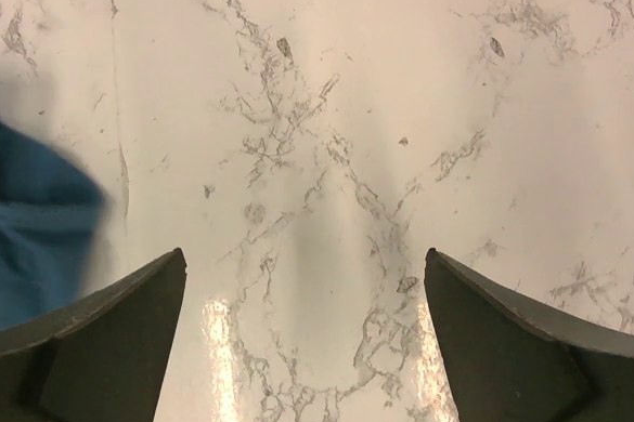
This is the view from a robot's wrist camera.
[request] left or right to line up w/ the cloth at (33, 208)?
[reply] left
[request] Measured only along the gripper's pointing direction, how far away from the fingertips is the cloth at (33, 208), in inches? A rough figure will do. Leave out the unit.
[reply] 3
